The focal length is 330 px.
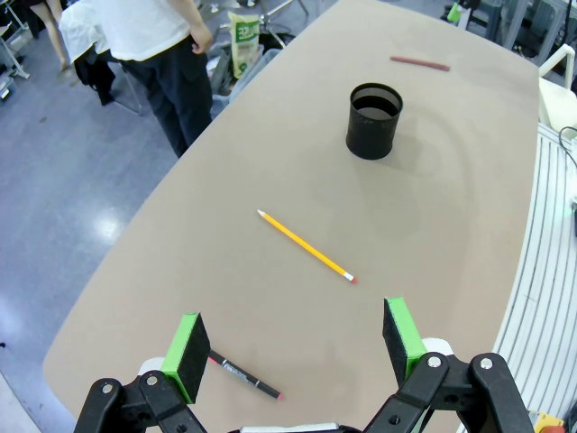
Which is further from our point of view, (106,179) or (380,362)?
(106,179)

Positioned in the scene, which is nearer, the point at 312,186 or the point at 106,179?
the point at 312,186

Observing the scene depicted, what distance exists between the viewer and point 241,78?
179.2 cm

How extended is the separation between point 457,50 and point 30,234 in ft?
7.871

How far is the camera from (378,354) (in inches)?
15.86

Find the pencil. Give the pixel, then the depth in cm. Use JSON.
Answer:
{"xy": [306, 246], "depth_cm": 47.4}

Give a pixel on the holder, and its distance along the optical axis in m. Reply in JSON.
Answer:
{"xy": [374, 120], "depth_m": 0.451}

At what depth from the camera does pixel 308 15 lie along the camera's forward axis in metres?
2.353

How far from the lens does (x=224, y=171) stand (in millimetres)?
550

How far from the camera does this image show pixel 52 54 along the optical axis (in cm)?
272.1

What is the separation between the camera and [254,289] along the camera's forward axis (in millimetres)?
458

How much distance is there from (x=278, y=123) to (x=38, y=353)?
1819 mm

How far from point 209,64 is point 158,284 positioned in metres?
1.654

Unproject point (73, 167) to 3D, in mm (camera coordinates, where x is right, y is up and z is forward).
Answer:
(-1468, 383, 1850)

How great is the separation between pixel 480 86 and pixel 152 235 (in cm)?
74.0

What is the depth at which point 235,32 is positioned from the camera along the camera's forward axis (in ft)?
5.340

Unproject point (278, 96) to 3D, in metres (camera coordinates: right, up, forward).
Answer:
(-0.025, 0.255, 0.619)

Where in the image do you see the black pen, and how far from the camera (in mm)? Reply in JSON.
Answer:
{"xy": [245, 377], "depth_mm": 395}

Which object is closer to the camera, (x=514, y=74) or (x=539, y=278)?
(x=539, y=278)

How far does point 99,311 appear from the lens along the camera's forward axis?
457 millimetres
